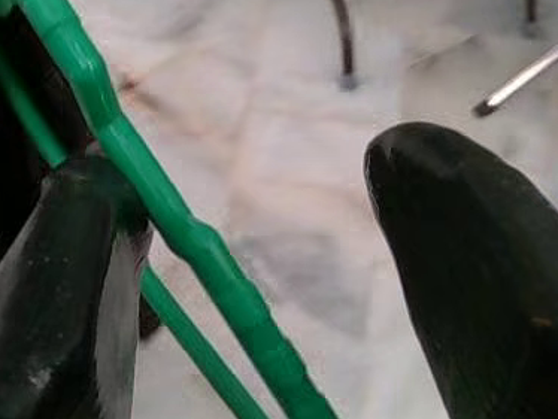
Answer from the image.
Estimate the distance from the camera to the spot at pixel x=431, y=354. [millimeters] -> 84
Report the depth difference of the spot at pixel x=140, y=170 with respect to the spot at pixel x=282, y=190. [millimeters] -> -814
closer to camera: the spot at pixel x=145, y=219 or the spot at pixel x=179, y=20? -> spot at pixel x=145, y=219
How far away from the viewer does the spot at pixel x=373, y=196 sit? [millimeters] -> 95
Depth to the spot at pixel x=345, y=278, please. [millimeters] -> 859
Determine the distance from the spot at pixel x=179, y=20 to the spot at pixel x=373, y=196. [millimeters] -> 979
